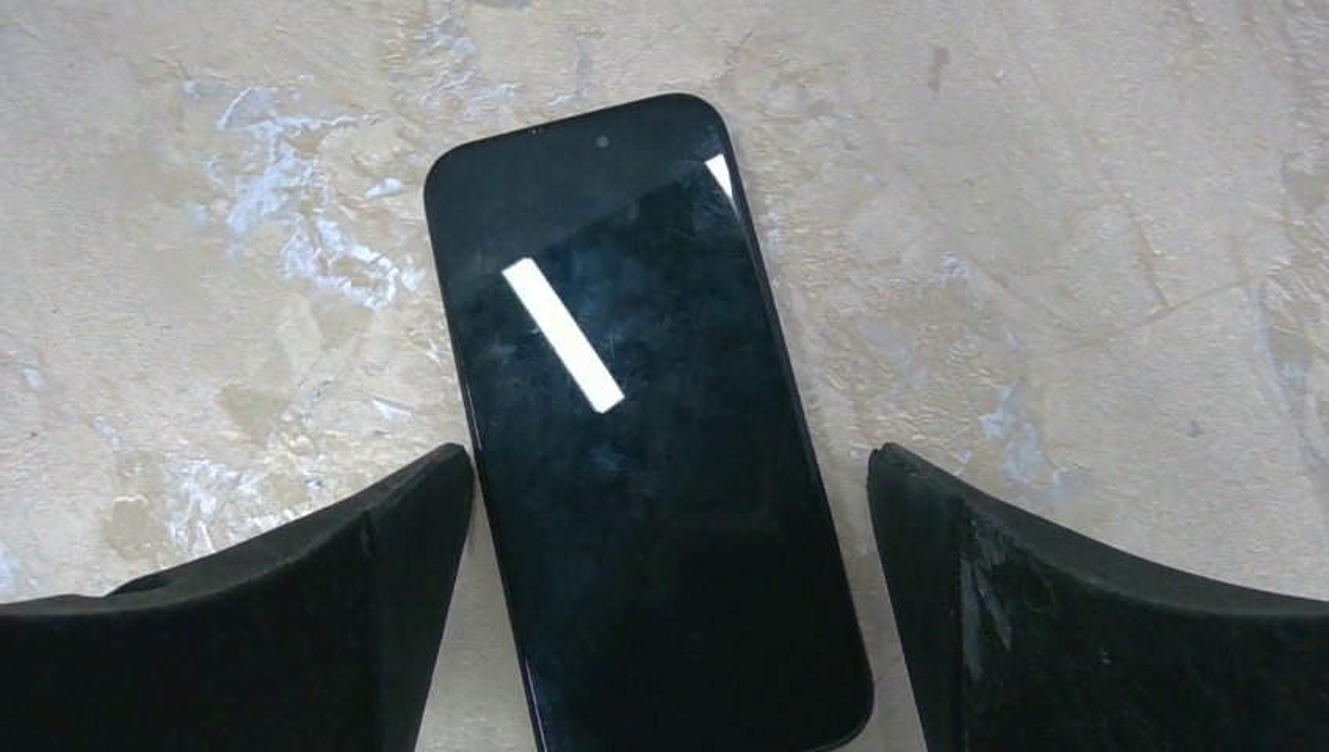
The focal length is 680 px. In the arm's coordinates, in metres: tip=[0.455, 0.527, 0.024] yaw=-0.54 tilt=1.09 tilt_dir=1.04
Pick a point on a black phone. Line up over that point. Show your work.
Black phone: at (671, 567)
Where the gripper would land: (669, 456)
Gap right in the image ≈ 0.000 m
Gap up in the image ≈ -0.023 m
Image right, in the arm's axes = (cos(yaw), sin(yaw)) = (cos(-0.54), sin(-0.54)) = (0.858, -0.514)
Image up, in the arm's axes = (-sin(yaw), cos(yaw)) = (0.514, 0.858)
Move = gap right × image right + gap up × image up = 0.000 × (0.858, -0.514) + (-0.023) × (0.514, 0.858) = (-0.012, -0.020) m
Target = tip + move = (0.455, 0.527) + (-0.012, -0.020) = (0.443, 0.507) m
Distance to move = √((-0.012)² + (-0.020)²) = 0.023 m
Lined up before moving (within 0.02 m)? 0.023 ≥ 0.02, so no
